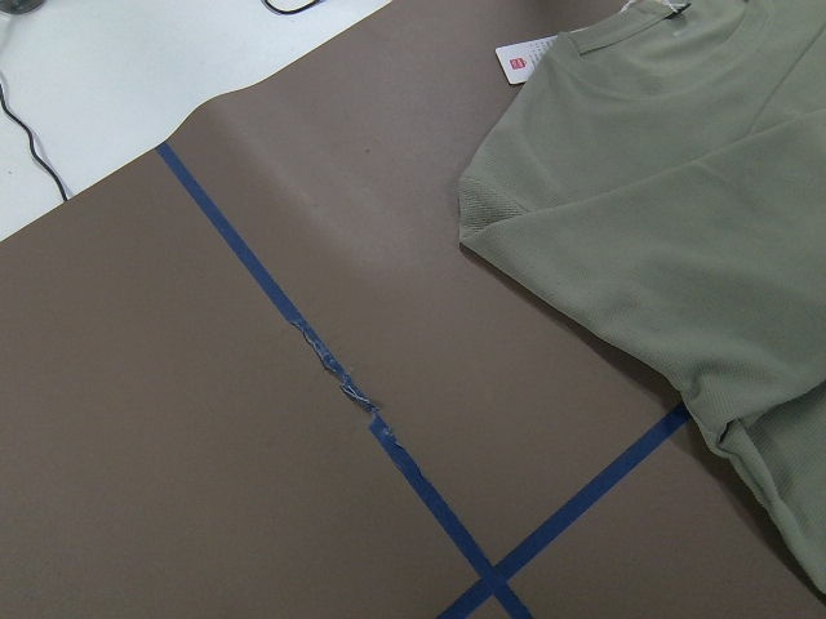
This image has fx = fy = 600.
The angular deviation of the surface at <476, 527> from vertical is 90°.
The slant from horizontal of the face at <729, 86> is 1°.
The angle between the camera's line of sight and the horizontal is 65°.
